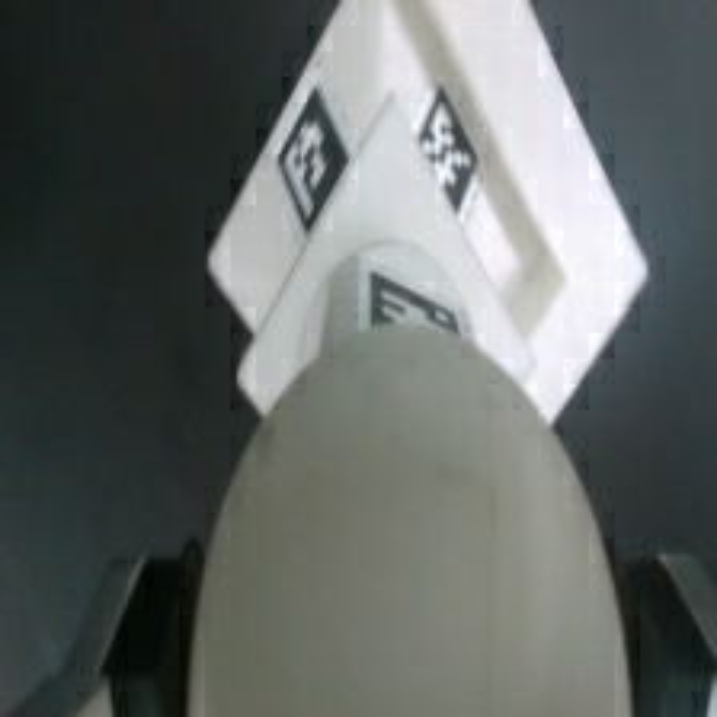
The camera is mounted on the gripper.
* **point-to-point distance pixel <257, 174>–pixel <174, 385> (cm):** 6.1
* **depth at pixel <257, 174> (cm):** 17.5
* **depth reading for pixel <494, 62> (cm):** 15.3
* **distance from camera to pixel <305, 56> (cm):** 17.7
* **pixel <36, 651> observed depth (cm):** 21.8
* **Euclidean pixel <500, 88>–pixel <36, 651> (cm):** 22.7
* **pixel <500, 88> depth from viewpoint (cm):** 15.5
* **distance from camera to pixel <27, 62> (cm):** 17.4
